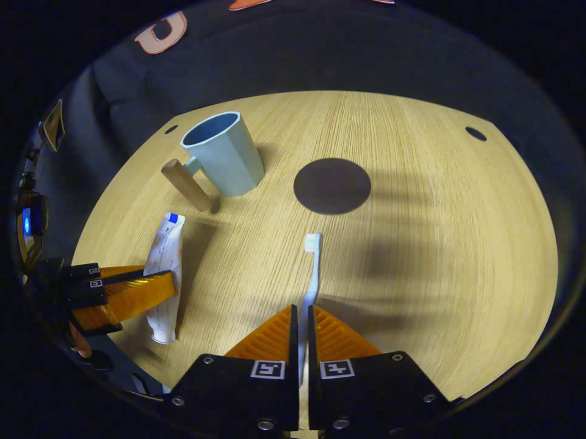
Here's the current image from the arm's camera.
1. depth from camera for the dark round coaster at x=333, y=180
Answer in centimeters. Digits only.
21.2
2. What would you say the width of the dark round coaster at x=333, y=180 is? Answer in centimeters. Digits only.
8.6
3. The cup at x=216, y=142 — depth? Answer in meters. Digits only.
0.160
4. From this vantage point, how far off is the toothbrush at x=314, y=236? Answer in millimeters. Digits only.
183
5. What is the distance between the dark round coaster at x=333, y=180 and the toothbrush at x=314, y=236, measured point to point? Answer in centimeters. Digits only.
7.9
